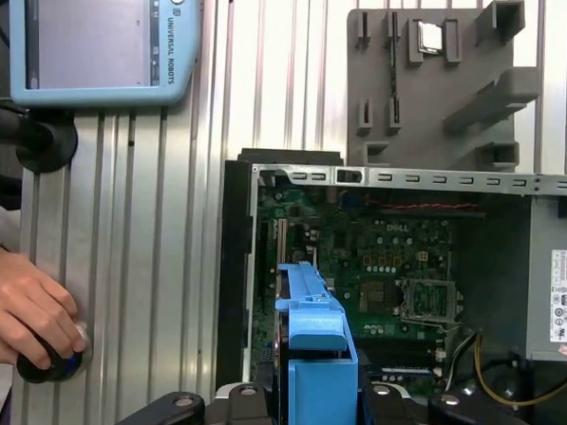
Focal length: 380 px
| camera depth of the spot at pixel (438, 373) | 433 mm. |
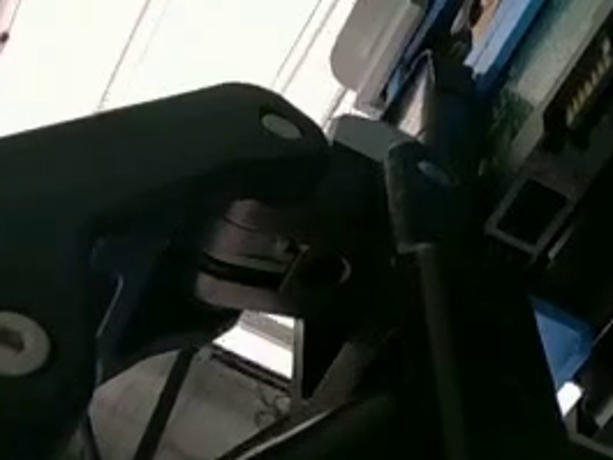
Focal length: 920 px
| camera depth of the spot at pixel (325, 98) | 290 mm. |
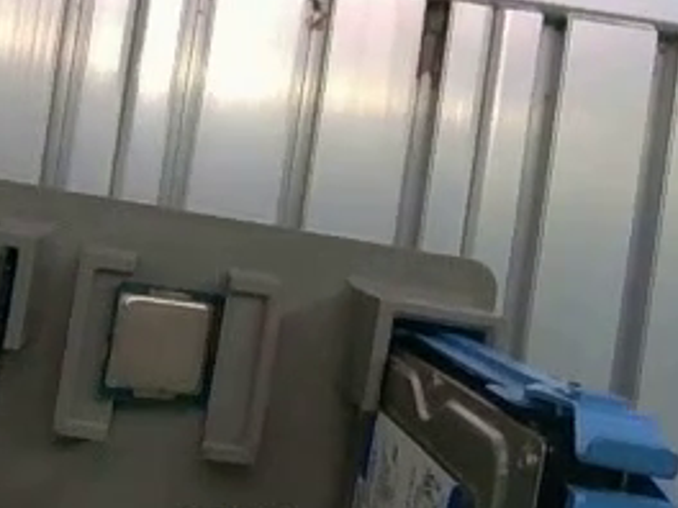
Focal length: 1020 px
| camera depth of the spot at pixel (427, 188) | 352 mm. |
